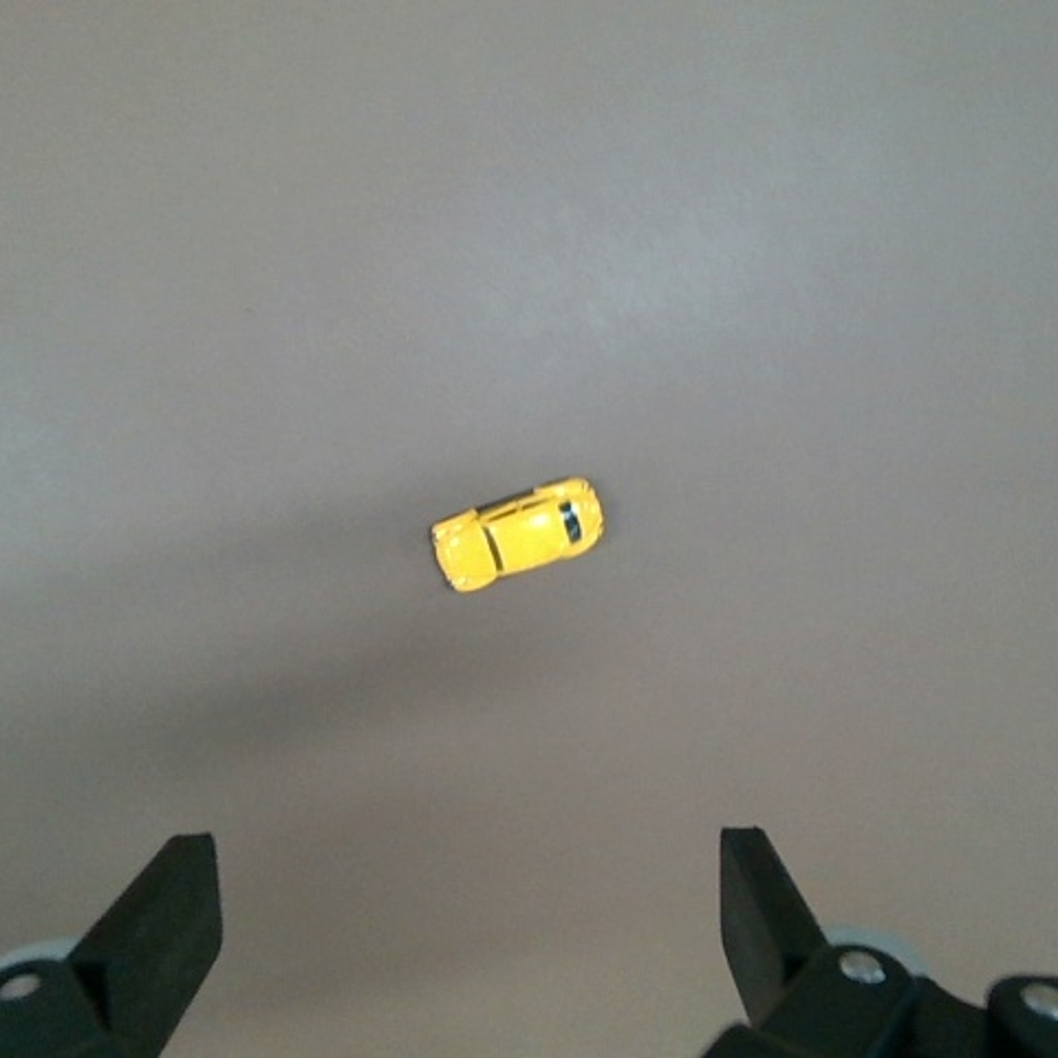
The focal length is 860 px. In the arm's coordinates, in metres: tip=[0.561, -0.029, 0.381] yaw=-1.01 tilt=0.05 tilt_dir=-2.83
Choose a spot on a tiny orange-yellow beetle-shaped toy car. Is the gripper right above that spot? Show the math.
Tiny orange-yellow beetle-shaped toy car: at (516, 536)
Where the gripper would land: (514, 529)
Error right in the picture ≈ 0.001 m
Error up in the picture ≈ -0.004 m
Picture right, in the arm's axes = (cos(yaw), sin(yaw)) = (cos(-1.01), sin(-1.01)) = (0.532, -0.847)
Picture up, in the arm's axes = (-sin(yaw), cos(yaw)) = (0.847, 0.532)
Move = error right * picture right + error up * picture up = 0.001 * (0.532, -0.847) + (-0.004) * (0.847, 0.532) = (-0.003, -0.003) m
Target = tip + move = (0.561, -0.029) + (-0.003, -0.003) = (0.558, -0.032) m
Distance to move = sqrt((-0.003)^2 + (-0.003)^2) = 0.004 m
Lined up (within 0.02 m)? 0.004 < 0.02, so yes
